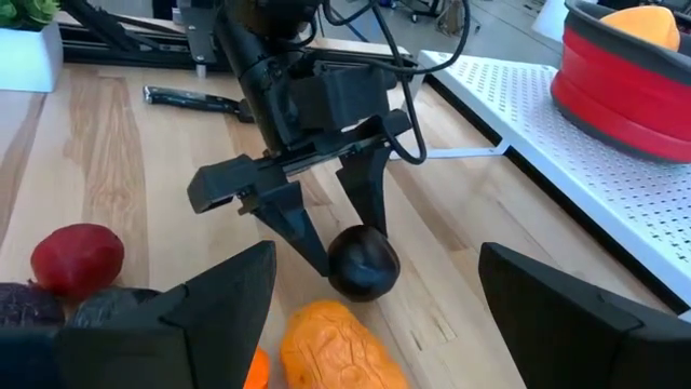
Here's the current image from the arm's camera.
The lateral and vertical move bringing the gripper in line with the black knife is 0.222 m to the left and 0.021 m up.
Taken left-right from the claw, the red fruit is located 0.174 m to the left.
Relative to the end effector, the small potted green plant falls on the left.
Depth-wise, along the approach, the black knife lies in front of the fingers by 0.330 m.
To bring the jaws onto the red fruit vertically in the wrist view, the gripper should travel 0.054 m down.
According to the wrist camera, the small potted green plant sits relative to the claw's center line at 0.087 m up.
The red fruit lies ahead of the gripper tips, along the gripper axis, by 0.090 m.
